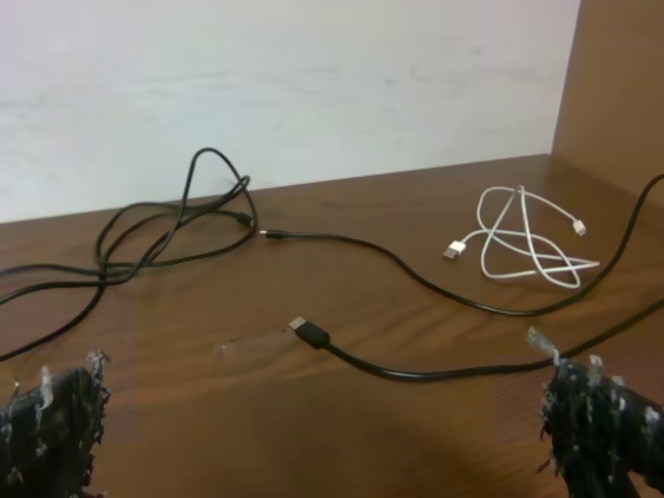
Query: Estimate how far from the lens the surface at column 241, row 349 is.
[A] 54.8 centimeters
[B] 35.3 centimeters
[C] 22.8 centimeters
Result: [B] 35.3 centimeters
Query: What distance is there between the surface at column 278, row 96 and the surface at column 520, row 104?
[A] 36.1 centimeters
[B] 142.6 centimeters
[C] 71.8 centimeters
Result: [A] 36.1 centimeters
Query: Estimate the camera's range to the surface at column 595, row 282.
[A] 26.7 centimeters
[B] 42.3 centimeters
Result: [B] 42.3 centimeters
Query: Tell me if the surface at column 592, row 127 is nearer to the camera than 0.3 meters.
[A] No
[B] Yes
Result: [A] No
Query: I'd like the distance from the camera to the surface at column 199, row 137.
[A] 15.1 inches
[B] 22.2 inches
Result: [B] 22.2 inches
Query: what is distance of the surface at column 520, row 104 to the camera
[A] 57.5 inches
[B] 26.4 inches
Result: [B] 26.4 inches
